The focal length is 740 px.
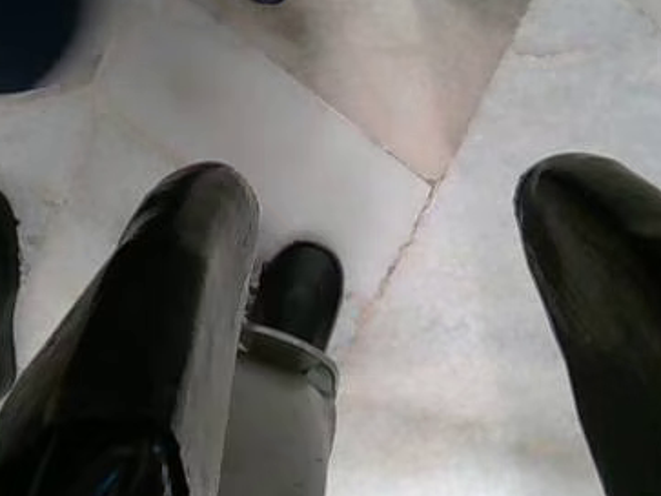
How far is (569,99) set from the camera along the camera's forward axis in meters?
0.606

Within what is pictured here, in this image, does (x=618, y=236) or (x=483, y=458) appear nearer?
(x=618, y=236)

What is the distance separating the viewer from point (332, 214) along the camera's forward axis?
622 mm

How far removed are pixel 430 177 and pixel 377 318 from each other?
0.128 metres

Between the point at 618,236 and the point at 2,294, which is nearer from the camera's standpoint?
the point at 618,236

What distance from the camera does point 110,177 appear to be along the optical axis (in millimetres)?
616

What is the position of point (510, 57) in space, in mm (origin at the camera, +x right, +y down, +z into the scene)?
(149, -157, 601)

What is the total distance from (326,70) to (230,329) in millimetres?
537

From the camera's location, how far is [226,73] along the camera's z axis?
60.2 cm

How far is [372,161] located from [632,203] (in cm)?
53.6

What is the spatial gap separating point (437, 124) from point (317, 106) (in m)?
0.102

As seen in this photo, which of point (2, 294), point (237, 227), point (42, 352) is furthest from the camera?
point (2, 294)

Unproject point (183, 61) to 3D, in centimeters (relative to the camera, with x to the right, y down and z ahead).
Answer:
(-12.4, -15.7, 60.0)

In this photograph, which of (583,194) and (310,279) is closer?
(583,194)

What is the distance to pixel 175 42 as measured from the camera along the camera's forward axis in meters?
0.597

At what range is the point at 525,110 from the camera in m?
0.608

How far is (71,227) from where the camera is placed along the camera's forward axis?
624 mm

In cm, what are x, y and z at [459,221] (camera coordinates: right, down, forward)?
(10.8, -2.3, 62.2)

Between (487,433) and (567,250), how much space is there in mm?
590

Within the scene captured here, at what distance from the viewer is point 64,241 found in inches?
24.68

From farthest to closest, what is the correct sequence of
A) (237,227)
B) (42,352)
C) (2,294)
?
(2,294), (237,227), (42,352)

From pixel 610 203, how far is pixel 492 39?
551 millimetres

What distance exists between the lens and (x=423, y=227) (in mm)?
623
